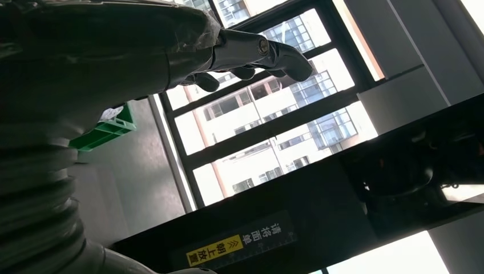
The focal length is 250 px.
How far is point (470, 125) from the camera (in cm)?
31.8
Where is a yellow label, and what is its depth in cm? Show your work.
Location: (227, 245)
Opposite edges: (187, 260), (240, 241)
Size in pixels = sqrt((240 - 187)**2 + (260 - 241)**2) = 56 px
Real size ~ 8.2 cm
Distance from the camera = focal length * real size / size in pixels = 250 * 8.2 / 56 = 36.6 cm
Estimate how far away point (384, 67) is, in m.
1.681
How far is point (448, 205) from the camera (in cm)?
30.3
